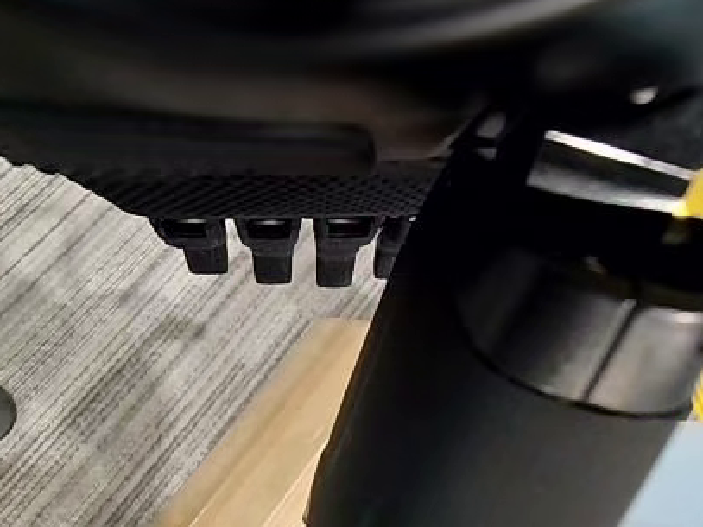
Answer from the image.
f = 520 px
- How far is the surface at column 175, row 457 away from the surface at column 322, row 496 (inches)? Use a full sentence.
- The direct distance between the surface at column 175, row 457 and the surface at column 322, row 496 works out to 22.3in.
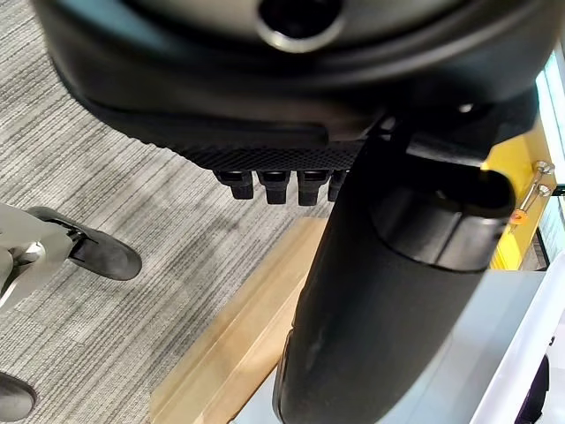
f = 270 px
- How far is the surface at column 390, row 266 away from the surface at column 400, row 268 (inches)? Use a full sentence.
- The direct distance between the surface at column 390, row 266 and the surface at column 400, row 268 works out to 0.1in.
